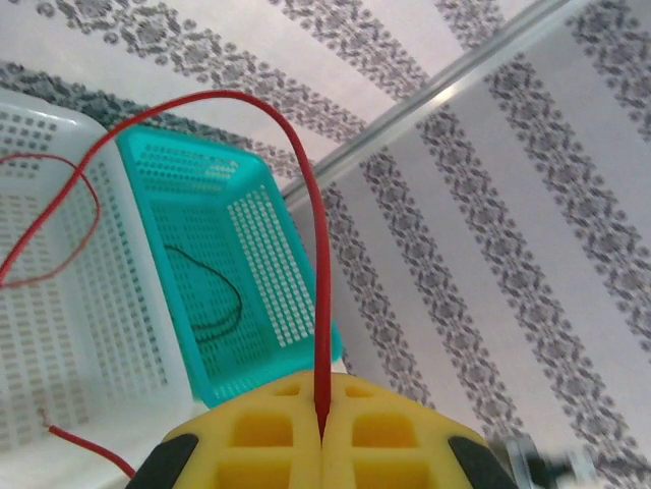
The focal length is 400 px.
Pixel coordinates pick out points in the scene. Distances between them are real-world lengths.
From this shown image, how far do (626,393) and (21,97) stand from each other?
83.2 centimetres

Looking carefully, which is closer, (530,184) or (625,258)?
(625,258)

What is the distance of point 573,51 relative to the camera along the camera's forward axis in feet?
1.99

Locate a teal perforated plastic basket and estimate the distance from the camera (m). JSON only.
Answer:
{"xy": [275, 275], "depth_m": 0.638}

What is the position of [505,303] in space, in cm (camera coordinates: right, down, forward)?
(31.1, 9.2, 66.5)

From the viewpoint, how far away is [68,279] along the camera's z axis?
42.5 centimetres

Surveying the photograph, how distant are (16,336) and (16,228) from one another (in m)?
0.12

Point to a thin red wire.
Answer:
(321, 306)

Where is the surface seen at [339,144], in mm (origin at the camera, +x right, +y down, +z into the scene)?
(41, -205, 794)

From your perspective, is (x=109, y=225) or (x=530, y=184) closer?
(x=109, y=225)

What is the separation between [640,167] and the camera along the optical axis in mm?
561

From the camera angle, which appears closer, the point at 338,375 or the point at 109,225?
the point at 338,375

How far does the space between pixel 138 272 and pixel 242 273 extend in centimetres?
25.4

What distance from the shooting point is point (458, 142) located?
70.5cm

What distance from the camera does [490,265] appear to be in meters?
0.68

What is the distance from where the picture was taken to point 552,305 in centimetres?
62.5

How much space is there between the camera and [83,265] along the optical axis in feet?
1.40

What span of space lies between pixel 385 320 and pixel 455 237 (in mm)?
210

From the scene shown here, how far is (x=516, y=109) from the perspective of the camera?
0.65 m

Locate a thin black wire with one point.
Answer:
[237,291]
